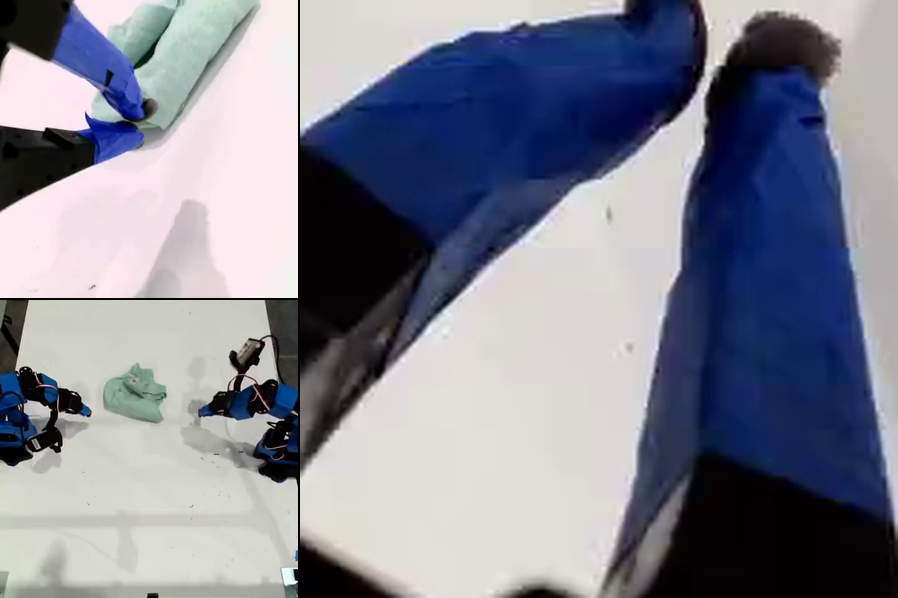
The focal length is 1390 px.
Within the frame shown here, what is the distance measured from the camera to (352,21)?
0.33 m

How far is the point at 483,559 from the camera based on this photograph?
328mm

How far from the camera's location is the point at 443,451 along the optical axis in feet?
1.08

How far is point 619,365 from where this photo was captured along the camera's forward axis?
11.22 inches
